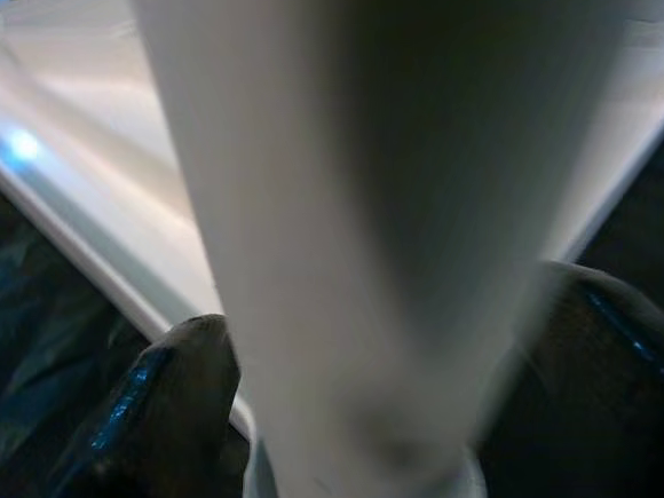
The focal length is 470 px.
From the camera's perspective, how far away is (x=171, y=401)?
7.0 centimetres

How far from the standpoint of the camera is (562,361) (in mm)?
82

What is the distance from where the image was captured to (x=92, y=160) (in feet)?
0.736

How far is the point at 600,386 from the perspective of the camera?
0.073 meters

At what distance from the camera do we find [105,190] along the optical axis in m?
0.208

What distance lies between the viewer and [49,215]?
0.635 feet

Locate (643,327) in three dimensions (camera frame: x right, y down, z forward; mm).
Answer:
(46, 12, 68)

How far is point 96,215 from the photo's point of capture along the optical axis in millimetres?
195

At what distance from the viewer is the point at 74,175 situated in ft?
0.702

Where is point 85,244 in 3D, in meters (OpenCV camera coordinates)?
(-0.097, -0.002, 0.182)

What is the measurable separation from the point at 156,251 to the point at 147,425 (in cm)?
12.9

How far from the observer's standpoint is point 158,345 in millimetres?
77

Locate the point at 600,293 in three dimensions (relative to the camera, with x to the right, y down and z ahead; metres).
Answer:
(0.044, 0.007, 0.075)
